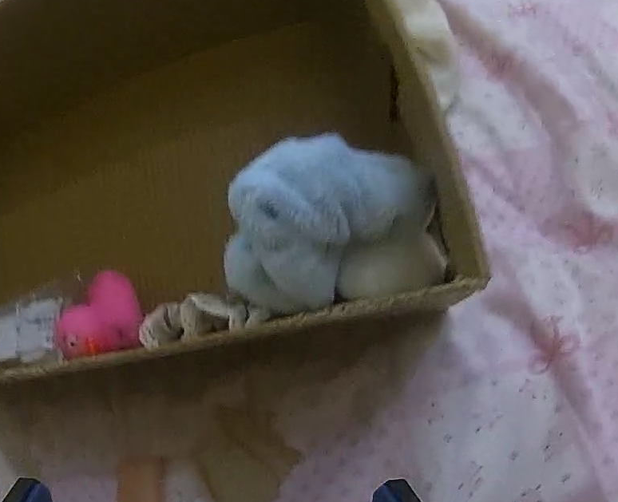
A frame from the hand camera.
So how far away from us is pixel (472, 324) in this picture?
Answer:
0.200 meters
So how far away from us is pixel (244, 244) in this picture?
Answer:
0.193 meters
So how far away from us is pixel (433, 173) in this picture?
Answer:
0.162 meters
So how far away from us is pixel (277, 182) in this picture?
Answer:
0.160 meters
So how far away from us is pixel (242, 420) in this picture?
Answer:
0.199 meters
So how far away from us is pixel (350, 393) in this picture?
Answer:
0.194 meters
